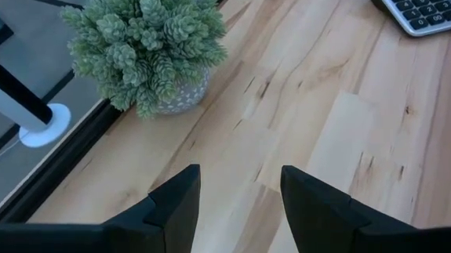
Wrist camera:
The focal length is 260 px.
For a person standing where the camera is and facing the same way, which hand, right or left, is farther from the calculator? left
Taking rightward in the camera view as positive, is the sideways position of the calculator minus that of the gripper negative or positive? positive
